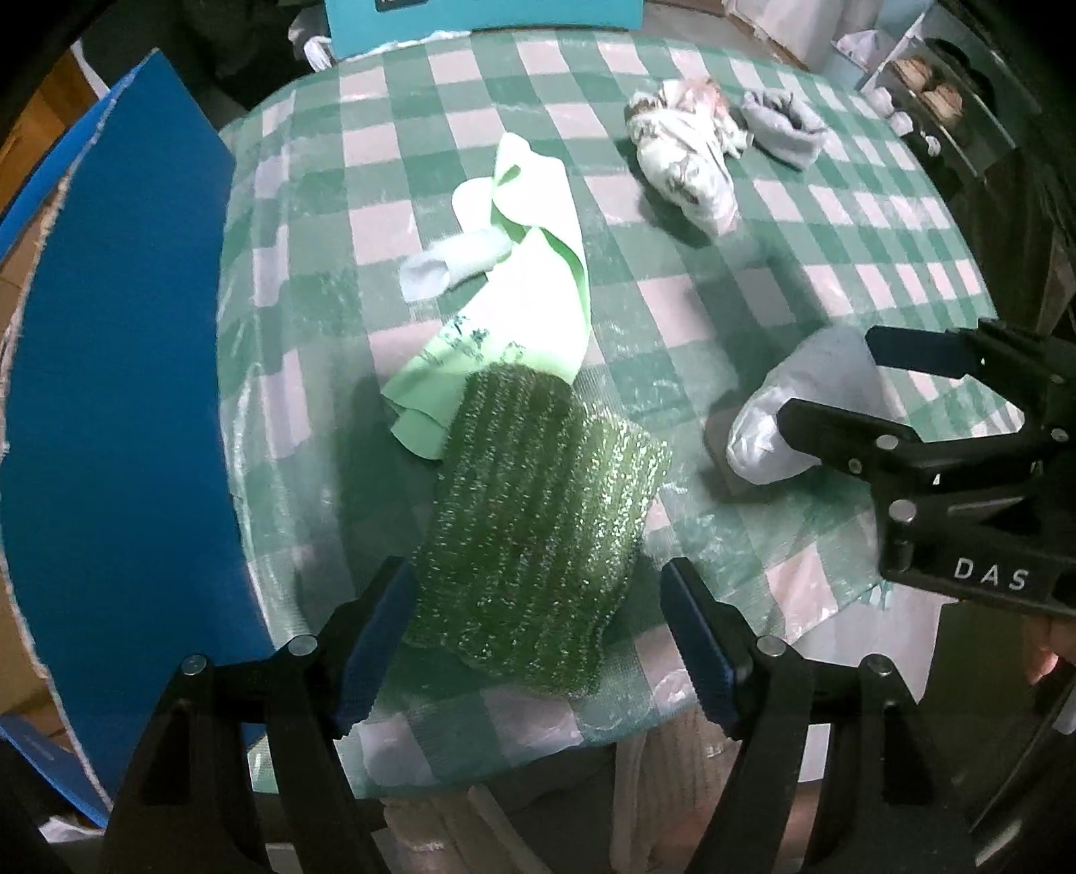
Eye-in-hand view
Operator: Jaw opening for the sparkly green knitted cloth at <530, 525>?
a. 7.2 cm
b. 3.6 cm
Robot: a. 7.2 cm
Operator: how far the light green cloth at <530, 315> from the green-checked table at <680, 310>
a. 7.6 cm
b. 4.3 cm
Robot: a. 7.6 cm
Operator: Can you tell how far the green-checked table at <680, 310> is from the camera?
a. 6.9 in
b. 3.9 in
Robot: a. 6.9 in
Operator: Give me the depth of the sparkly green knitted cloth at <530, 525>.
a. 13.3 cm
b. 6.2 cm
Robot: a. 13.3 cm
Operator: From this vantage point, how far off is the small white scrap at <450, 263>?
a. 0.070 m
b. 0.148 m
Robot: b. 0.148 m
